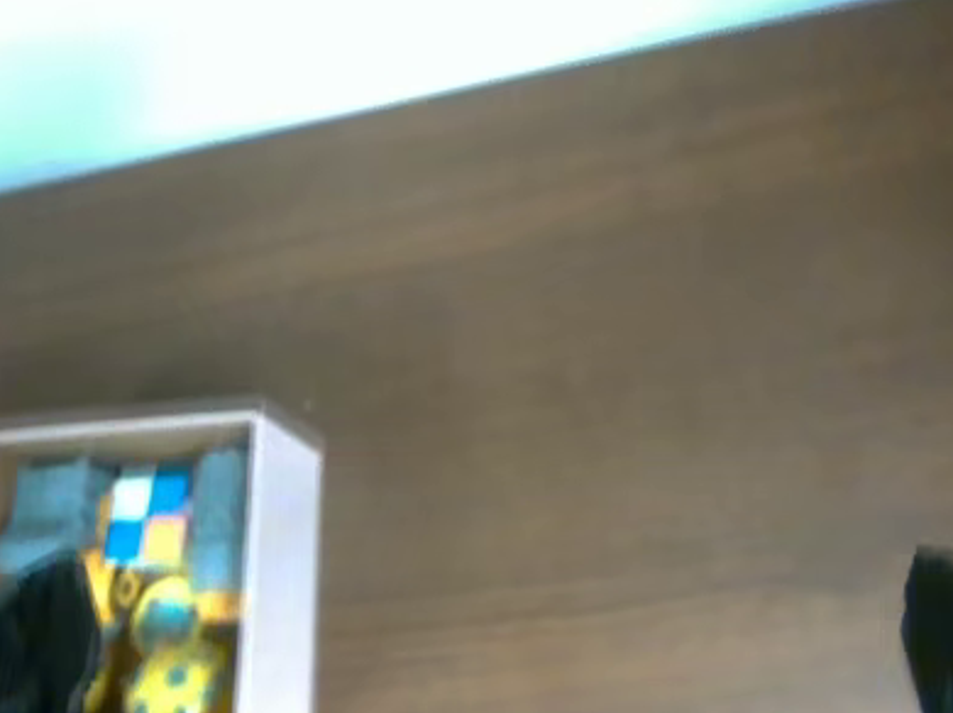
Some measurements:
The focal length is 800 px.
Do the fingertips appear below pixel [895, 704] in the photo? No.
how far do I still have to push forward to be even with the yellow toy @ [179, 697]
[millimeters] Something like 225 millimeters.
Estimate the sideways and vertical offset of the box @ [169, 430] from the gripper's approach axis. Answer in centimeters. It's 18.4 centimeters left and 18.8 centimeters down in the gripper's frame.
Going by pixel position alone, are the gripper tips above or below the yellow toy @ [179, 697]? In the shot, the gripper tips are above the yellow toy @ [179, 697].
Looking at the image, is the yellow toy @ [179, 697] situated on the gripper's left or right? Pretty sure it's left.
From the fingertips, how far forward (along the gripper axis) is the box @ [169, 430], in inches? Something like 12.6 inches.
